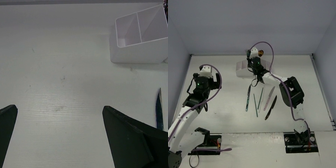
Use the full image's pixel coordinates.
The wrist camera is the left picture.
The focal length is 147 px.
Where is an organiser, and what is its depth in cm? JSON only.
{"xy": [141, 48], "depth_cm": 34.4}
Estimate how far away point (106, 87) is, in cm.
39.0
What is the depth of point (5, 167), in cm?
33.2
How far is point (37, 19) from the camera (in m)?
0.484
